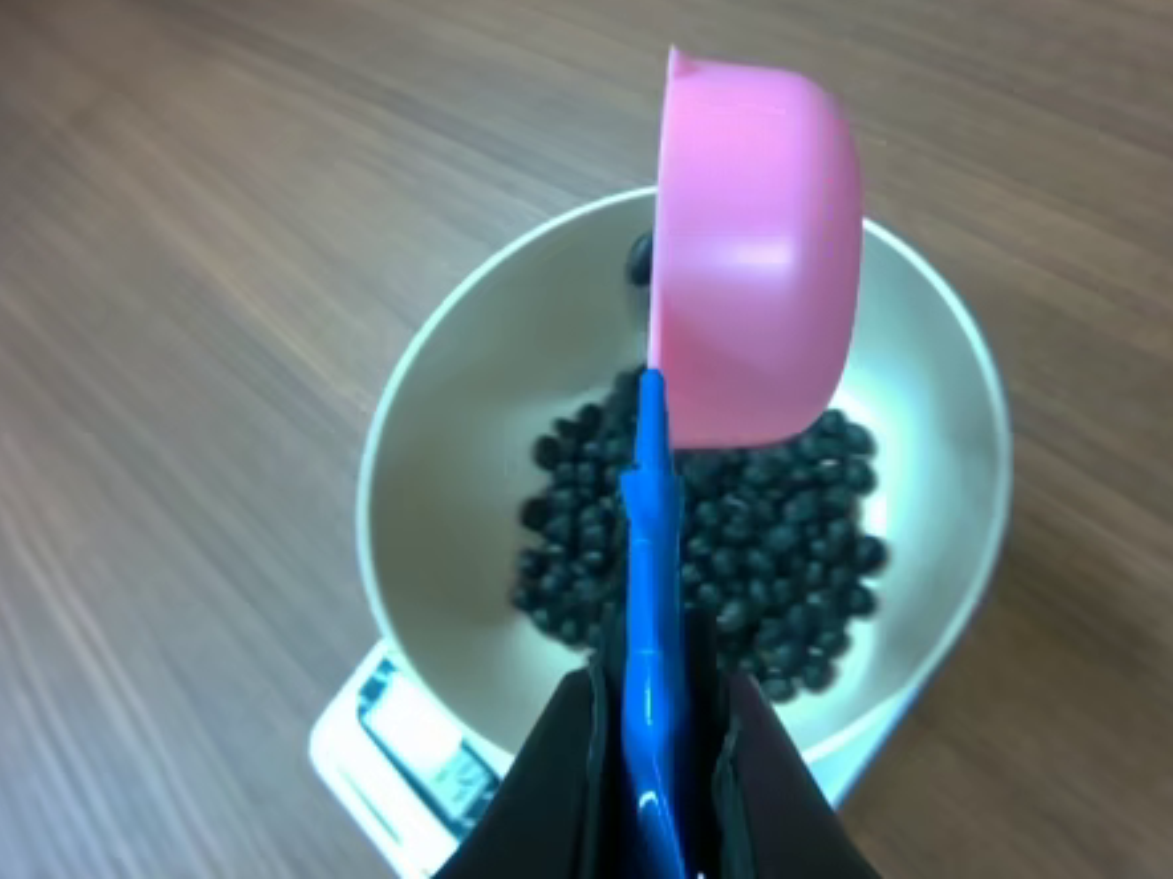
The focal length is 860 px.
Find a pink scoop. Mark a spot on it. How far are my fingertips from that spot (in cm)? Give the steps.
Where the fingertips would meet: at (663, 715), depth ≈ 9.5 cm
Pink scoop: at (760, 184), depth ≈ 13.9 cm
Forward = object depth - fingertip depth = 13.9 - 9.5 = 4.4 cm
Right of the fingertips ≈ 1.6 cm
Down from the fingertips ≈ -6.9 cm
Straight-line distance = √(forward² + right² + down²) = √(4.4² + 1.6² + (-6.9)²) = 8.3 cm
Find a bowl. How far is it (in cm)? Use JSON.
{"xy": [518, 351], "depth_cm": 27.8}
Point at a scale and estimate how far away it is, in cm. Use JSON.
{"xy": [412, 782], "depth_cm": 28.3}
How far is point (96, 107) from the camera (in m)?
0.543
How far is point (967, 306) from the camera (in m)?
0.330
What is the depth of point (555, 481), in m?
0.285
